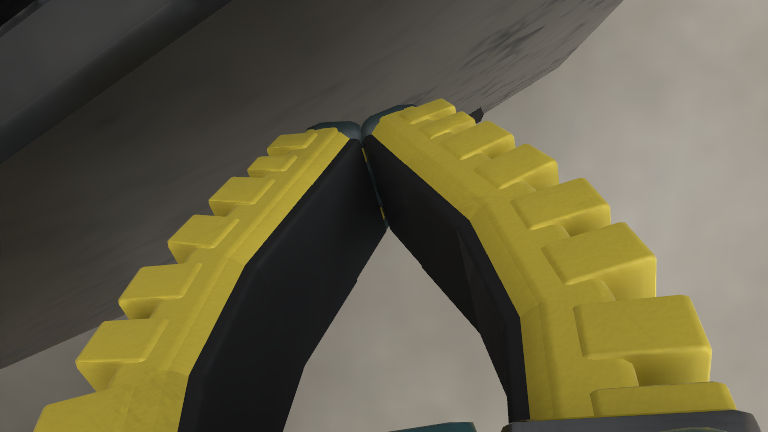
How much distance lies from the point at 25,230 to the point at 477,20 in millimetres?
167

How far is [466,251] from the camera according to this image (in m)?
0.092

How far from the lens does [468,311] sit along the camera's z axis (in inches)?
4.35

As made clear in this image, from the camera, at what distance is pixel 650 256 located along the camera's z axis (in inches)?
3.03

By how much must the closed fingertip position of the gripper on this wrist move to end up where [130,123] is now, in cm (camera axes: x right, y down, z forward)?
(-5.1, -1.0, -1.2)

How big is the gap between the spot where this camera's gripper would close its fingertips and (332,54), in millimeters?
43

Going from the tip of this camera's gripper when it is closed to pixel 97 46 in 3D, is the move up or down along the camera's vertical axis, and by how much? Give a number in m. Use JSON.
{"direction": "up", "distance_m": 0.019}

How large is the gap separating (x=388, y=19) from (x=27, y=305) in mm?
191

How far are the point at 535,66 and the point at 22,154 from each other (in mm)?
522

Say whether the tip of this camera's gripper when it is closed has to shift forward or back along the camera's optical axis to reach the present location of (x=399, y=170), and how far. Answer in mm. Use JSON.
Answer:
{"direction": "back", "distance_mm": 26}

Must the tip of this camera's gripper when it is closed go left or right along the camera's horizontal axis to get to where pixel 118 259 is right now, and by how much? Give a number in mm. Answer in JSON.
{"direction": "left", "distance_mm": 115}

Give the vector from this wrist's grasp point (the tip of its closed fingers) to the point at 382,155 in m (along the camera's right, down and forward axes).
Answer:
(0.002, -0.002, -0.020)

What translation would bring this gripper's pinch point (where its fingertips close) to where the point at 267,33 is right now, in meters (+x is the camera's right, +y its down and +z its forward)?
(-0.022, -0.028, -0.016)

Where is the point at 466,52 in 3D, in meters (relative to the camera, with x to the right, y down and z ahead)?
(0.038, -0.076, 0.283)

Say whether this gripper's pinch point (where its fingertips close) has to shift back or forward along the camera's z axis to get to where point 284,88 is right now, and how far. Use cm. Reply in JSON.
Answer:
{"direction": "forward", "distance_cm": 2.8}

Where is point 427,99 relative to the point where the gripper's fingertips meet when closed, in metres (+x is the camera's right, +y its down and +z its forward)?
(0.027, -0.059, 0.217)

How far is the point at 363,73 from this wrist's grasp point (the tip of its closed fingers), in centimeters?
7.6

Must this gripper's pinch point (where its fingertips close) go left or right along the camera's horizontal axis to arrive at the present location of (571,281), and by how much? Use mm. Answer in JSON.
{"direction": "right", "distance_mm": 26}

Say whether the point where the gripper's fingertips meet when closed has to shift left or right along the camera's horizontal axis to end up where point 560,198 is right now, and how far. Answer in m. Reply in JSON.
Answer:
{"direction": "right", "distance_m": 0.028}

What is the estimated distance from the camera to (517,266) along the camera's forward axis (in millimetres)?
83
